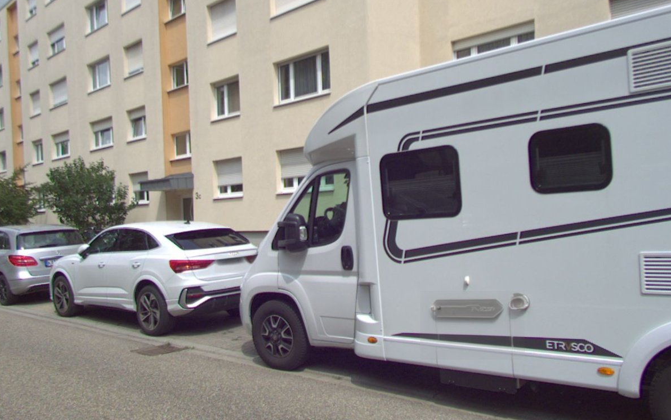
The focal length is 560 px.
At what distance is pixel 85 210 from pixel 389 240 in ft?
67.9

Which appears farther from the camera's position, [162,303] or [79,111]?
[79,111]

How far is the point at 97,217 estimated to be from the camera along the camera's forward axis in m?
23.0

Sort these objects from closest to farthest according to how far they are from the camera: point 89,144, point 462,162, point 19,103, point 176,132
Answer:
point 462,162
point 176,132
point 89,144
point 19,103

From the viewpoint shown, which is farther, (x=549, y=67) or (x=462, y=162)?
(x=462, y=162)

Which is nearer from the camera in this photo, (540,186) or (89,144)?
(540,186)

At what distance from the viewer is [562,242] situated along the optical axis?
3.91 m

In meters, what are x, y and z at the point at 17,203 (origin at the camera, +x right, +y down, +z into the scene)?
(-16.76, -0.33, 28.78)

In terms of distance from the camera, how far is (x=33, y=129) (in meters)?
32.4

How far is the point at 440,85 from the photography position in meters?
4.39

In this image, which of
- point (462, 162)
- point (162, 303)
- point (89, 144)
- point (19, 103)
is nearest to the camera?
point (462, 162)

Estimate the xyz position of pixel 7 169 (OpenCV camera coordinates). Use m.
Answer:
(-21.44, -2.56, 35.75)

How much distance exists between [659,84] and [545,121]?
69cm

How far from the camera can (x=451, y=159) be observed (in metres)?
4.50

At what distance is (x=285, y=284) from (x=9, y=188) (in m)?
30.3

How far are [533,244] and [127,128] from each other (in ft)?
77.8

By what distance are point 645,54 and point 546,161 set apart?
33.0 inches

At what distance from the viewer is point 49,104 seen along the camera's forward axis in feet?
101

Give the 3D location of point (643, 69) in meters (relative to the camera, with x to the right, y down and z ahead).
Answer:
(1.88, -0.83, 3.55)

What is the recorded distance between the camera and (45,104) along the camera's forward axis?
31.1m

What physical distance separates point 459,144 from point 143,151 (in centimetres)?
2163

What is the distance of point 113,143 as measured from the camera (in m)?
25.8

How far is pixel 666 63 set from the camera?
349 cm
